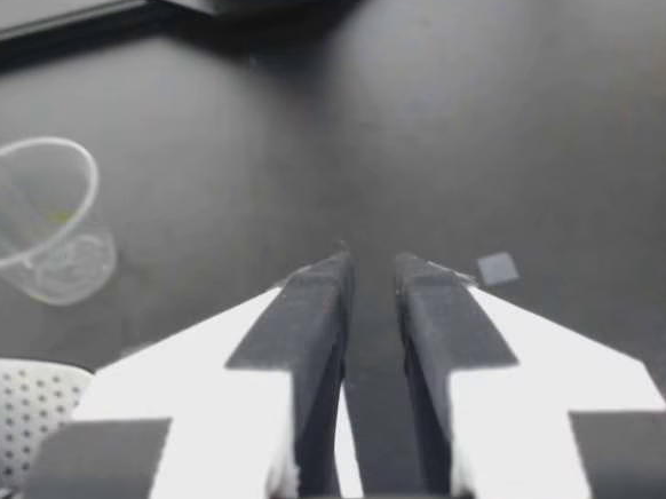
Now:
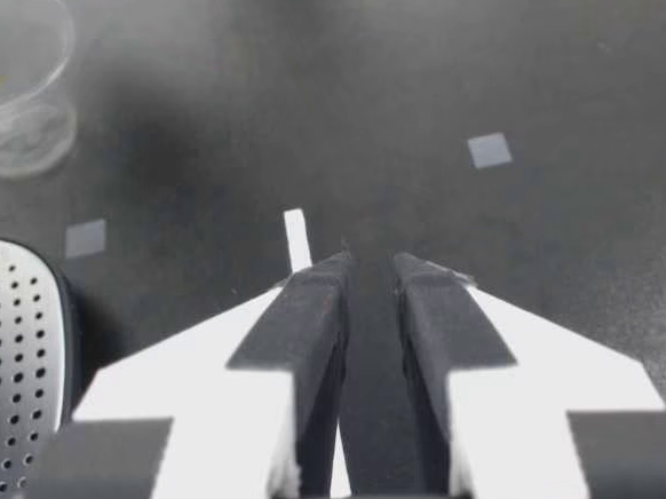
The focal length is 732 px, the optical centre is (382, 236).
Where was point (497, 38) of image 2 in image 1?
[499, 172]
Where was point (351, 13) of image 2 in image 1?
[368, 151]
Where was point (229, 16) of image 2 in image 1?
[259, 155]
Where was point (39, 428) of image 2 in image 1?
out of view
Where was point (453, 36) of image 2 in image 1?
[460, 171]
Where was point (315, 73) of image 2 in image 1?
[336, 206]
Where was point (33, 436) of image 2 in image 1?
out of view
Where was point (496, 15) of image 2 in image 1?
[498, 152]
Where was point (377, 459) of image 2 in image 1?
out of view
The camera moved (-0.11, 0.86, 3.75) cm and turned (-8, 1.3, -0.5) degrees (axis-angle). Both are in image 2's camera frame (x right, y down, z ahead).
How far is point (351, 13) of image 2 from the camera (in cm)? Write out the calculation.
In image 1: (368, 151)
Lens distortion: small
Without the rotation = (368, 151) rotated by (8, -1.3, 0.5) degrees = (352, 45)
Shift in y = 45 − 13 = 32 px
Pixels from centre = 45 − 236 = -191 px
Depth = (focal length × move down − pixels from centre × move ahead) ÷ shift = (732 × 0.86 − (-191) × 3.75) ÷ 32 = (629.52 − (-716.25)) ÷ 32 = 1345.77 ÷ 32 = 42.1 cm
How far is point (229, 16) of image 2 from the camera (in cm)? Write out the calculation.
In image 1: (259, 155)
Lens distortion: small
Without the rotation = (259, 155) rotated by (8, -1.3, 0.5) degrees = (240, 47)
Shift in y = 47 − 16 = 31 px
Pixels from centre = 47 − 236 = -189 px
Depth = (focal length × move down − pixels from centre × move ahead) ÷ shift = (732 × 0.86 − (-189) × 3.75) ÷ 31 = (629.52 − (-708.75)) ÷ 31 = 1338.27 ÷ 31 = 43.2 cm
